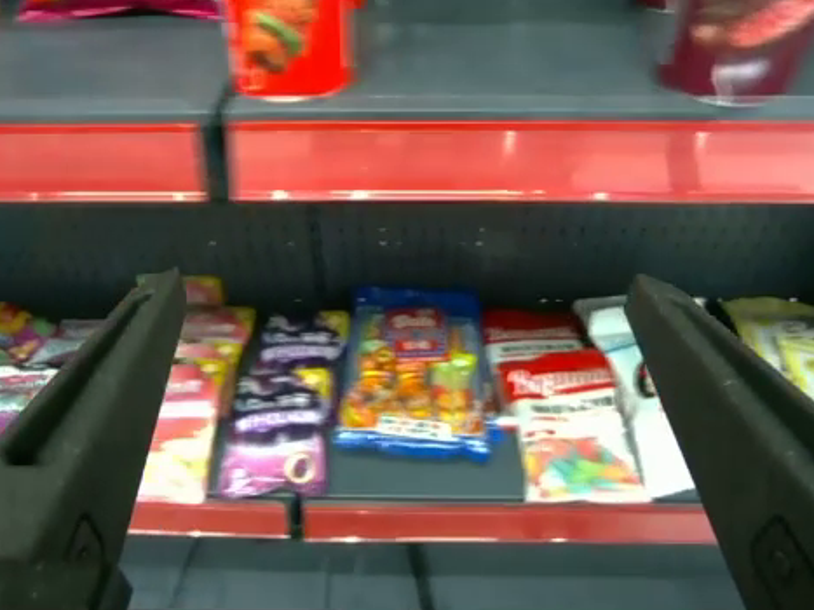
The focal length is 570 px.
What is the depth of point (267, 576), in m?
0.909
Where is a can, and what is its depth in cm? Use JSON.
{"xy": [288, 30], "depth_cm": 28.0}
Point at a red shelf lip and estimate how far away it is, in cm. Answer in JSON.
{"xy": [316, 161], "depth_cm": 29.4}
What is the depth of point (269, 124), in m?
0.292
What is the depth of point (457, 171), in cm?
29.1
